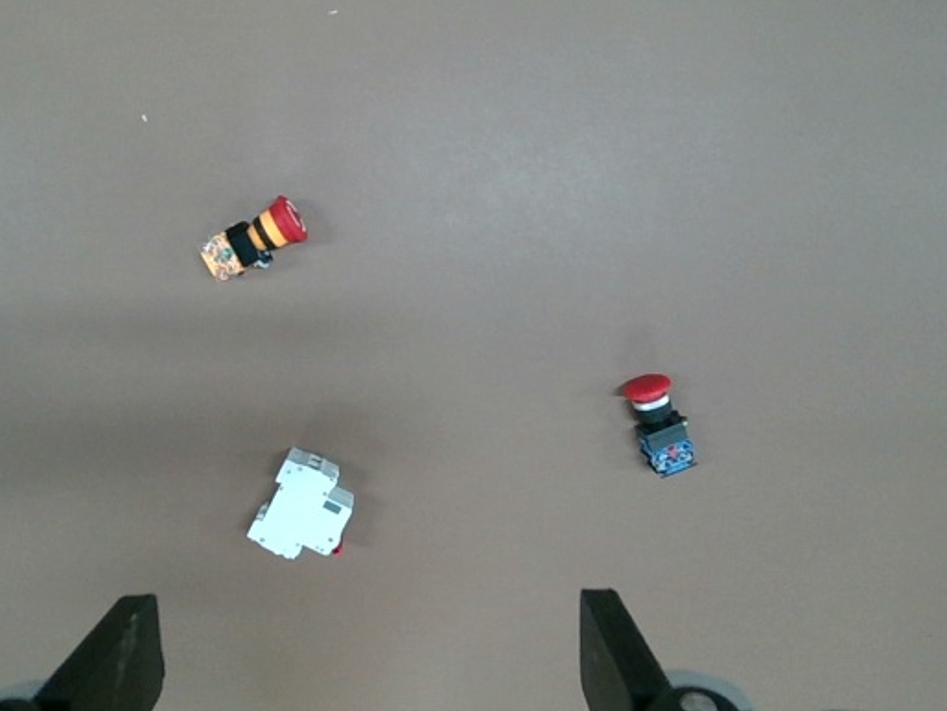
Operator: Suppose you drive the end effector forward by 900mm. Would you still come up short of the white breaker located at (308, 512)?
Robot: no
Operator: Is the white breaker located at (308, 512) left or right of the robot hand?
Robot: left
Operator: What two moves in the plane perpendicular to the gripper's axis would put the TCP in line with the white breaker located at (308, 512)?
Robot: 71mm to the left, then 119mm down
